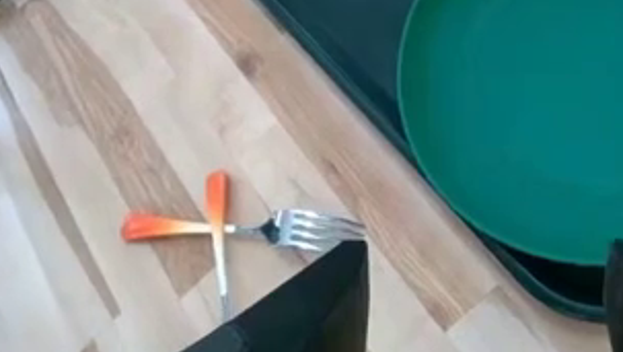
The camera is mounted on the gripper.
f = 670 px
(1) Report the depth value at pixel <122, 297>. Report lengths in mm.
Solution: about 540 mm
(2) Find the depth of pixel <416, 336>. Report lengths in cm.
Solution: about 40.6 cm
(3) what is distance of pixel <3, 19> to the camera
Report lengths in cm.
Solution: about 75.7 cm
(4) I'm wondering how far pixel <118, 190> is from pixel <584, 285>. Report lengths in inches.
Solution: about 15.3 in
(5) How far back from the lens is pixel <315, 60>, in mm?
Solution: about 510 mm
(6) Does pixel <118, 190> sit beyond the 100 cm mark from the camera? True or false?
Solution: false
